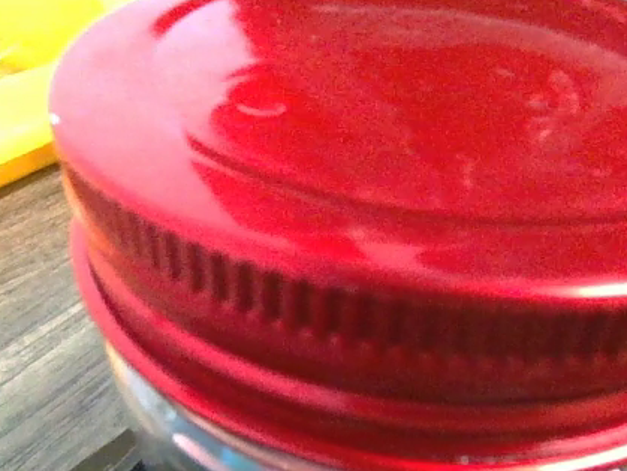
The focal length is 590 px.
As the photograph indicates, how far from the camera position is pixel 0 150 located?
232mm

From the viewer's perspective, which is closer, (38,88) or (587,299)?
(587,299)

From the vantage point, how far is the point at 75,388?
16.4 centimetres

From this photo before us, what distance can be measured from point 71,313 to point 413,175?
0.530 feet

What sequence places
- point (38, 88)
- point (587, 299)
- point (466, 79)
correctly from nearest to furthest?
point (587, 299), point (466, 79), point (38, 88)

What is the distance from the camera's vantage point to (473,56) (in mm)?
62

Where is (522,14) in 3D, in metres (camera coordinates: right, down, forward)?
(0.025, -0.027, 0.068)

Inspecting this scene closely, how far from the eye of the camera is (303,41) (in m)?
0.063

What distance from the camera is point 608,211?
0.044 m

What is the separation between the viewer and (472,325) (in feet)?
0.129

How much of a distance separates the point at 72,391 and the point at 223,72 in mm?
131

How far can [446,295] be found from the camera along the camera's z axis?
38mm

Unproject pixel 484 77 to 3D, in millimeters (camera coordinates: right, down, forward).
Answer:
(18, -16, 59)

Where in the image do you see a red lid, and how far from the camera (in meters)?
(454, 151), 0.050 meters

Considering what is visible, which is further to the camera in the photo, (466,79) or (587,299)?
(466,79)

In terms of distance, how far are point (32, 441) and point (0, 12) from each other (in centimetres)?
24.7

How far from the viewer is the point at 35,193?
0.232m

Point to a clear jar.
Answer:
(199, 465)

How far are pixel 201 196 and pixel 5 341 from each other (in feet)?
0.515
